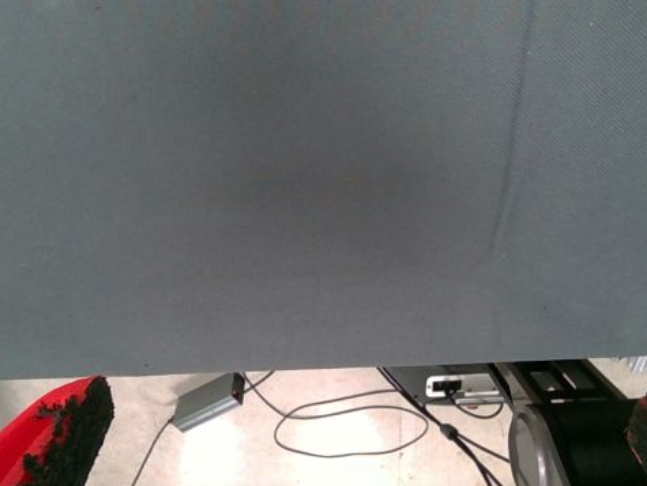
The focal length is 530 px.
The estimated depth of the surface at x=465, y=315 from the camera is 10.7 in.
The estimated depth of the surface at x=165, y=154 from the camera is 8.8 in.
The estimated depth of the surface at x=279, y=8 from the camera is 7.8 in.
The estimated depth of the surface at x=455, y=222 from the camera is 9.6 in.
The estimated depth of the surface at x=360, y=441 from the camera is 63.4 in.
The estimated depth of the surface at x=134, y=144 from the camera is 8.7 in.
